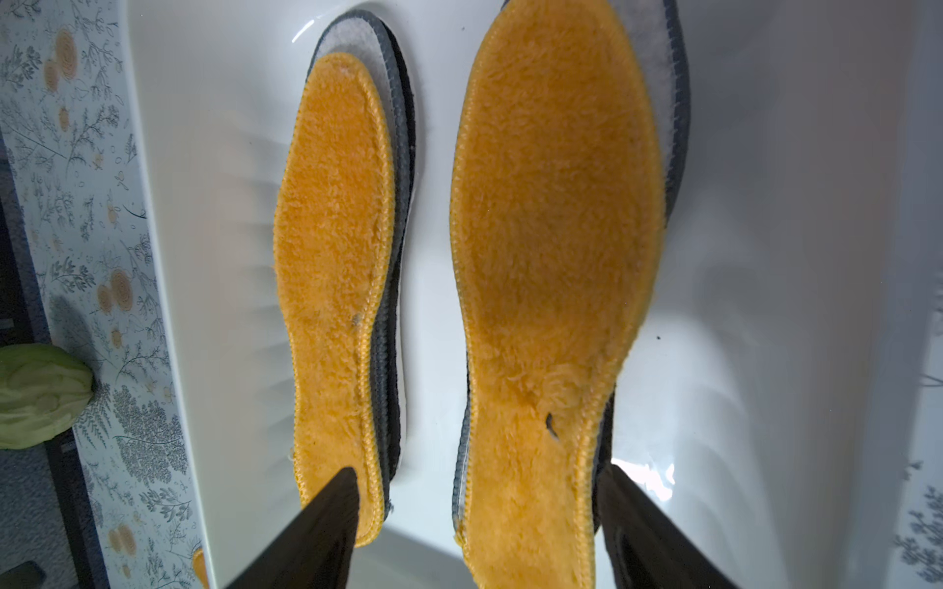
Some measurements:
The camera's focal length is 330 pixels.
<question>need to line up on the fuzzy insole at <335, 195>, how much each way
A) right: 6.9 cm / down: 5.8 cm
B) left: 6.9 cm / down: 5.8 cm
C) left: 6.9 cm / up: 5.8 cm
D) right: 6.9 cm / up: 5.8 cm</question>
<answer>C)</answer>
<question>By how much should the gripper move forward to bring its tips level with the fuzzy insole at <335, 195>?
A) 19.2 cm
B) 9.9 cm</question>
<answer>B)</answer>
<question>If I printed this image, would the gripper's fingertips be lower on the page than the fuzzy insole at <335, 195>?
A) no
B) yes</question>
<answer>B)</answer>
